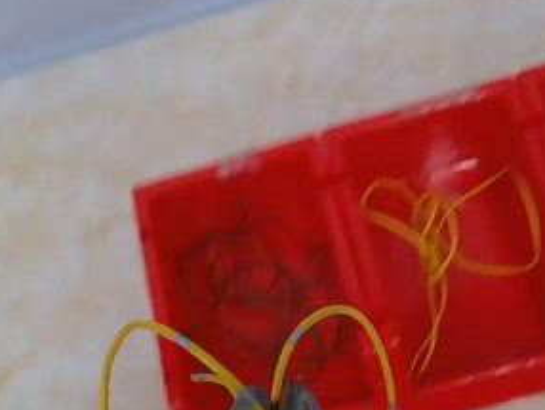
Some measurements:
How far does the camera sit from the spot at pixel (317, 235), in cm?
50.7 cm.

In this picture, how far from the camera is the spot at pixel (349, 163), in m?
0.469 m.

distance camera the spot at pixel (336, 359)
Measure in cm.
46.9 cm.

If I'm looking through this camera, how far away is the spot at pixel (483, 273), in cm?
47.8 cm.

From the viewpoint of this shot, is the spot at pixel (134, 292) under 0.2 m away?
No.

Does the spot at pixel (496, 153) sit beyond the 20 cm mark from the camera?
Yes.

